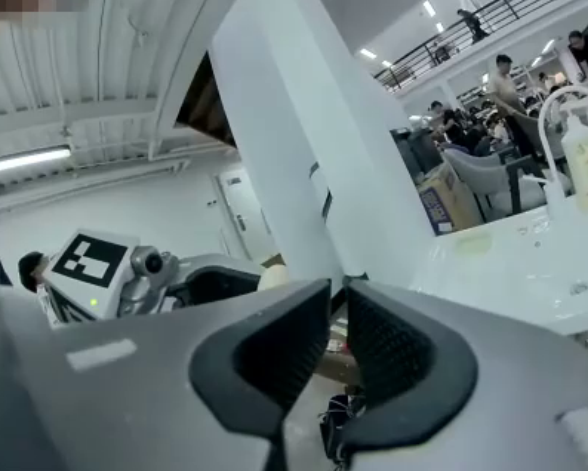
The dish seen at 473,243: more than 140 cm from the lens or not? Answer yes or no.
No
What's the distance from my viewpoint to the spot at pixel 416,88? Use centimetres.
420.2 cm
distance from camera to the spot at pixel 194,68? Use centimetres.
161.4 cm
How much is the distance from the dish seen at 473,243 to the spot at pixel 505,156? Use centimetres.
81.8 cm
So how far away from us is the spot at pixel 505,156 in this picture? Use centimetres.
86.7 cm
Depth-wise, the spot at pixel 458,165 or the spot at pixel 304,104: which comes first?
The spot at pixel 304,104
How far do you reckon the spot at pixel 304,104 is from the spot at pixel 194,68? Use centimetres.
164.8 cm
